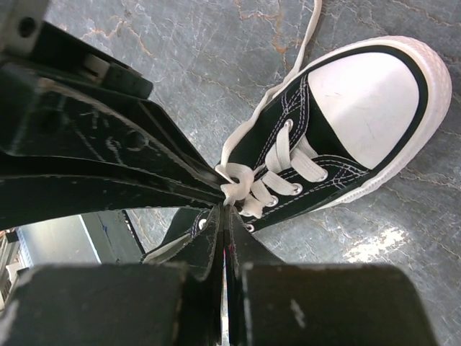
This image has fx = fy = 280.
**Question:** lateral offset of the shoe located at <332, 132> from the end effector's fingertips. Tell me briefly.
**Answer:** 0.060 metres right, more or less.

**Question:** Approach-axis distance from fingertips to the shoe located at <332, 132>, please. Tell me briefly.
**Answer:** Around 0.038 metres to go.

